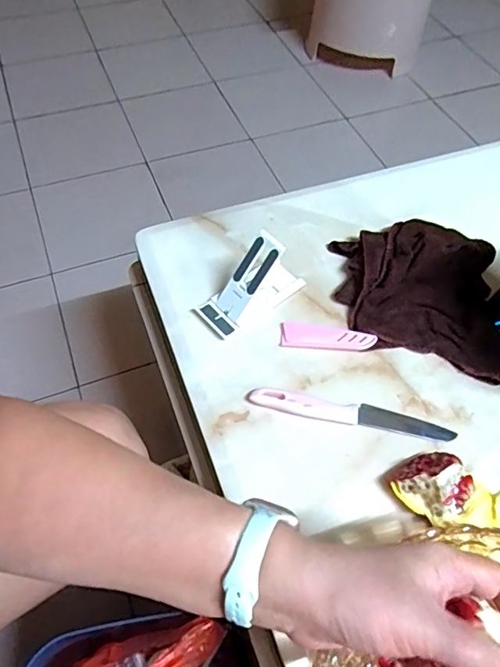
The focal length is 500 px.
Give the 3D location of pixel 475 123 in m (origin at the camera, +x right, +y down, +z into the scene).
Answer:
(0.687, -0.642, 1.523)

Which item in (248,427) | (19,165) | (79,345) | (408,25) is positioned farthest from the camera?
(408,25)

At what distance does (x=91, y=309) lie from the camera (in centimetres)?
106.0

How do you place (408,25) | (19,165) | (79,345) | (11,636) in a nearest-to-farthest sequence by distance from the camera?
1. (11,636)
2. (79,345)
3. (19,165)
4. (408,25)

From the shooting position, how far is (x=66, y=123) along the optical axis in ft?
4.68

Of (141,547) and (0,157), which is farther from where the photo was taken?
(0,157)

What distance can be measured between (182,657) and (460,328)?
1.349 feet

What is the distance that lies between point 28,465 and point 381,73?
1696 mm

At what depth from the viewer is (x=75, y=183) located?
129.2 centimetres

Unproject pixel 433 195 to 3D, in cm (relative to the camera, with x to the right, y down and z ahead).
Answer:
(23.6, -17.7, 64.1)

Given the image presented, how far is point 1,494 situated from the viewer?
285 mm

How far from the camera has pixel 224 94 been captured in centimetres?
156.0

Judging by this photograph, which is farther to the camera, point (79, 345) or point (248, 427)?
point (79, 345)

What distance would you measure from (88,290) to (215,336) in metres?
0.67

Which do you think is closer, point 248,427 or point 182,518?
point 182,518

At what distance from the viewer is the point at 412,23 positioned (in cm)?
154.7

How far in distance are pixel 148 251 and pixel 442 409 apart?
1.199ft

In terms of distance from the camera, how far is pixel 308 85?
5.097ft

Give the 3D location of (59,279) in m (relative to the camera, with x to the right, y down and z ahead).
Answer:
(-0.419, -0.119, 1.099)

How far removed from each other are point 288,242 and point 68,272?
0.69m

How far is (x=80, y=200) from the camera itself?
133.9 centimetres

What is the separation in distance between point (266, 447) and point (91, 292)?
0.78 meters

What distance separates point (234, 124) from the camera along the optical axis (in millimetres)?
1447
